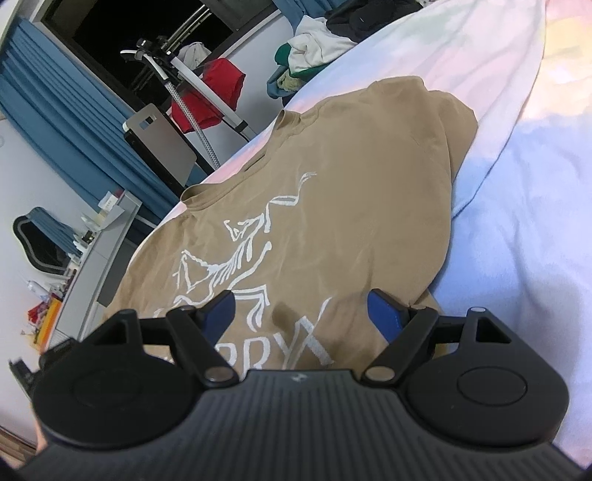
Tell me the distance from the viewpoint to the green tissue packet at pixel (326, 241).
I can't spot any green tissue packet.
Depth check: is the pastel bed sheet at pixel (518, 229) in front of the point at (93, 225) from the camera's point of view? (yes/no)
yes
